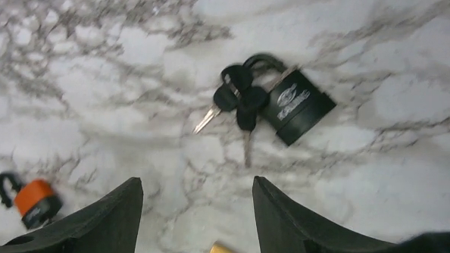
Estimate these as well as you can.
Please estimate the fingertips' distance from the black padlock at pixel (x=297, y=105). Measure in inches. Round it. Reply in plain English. The separation between the fingertips and the black padlock at pixel (x=297, y=105) measures 6 in.
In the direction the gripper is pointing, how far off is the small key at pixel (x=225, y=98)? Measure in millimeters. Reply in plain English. Along the gripper's pointing direction, the small key at pixel (x=225, y=98) lies ahead of the fingertips by 142 mm.
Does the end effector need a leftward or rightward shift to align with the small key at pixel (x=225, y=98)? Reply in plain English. Horizontally, the small key at pixel (x=225, y=98) is offset from the gripper to the right.
